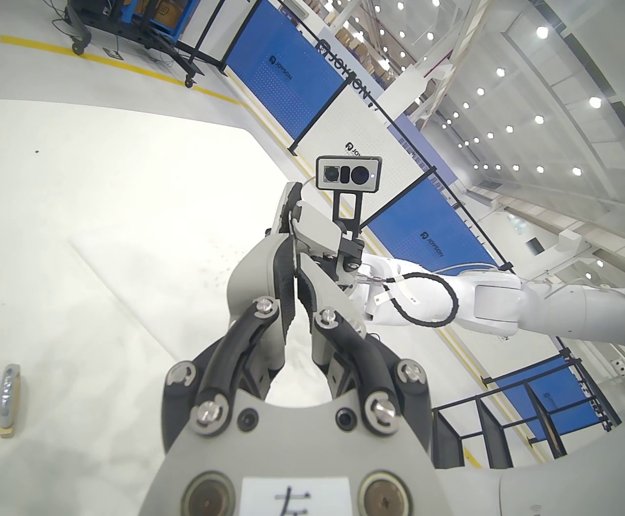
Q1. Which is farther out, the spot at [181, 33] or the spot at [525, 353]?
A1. The spot at [525, 353]

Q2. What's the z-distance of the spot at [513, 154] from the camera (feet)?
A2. 16.8 feet

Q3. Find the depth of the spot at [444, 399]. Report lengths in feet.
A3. 7.6 feet

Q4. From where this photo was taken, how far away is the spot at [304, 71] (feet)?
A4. 9.1 feet

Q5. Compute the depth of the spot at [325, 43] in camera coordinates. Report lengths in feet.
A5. 8.6 feet

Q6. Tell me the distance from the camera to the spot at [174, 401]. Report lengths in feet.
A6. 0.2 feet

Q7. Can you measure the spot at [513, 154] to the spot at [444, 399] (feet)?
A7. 19.4 feet

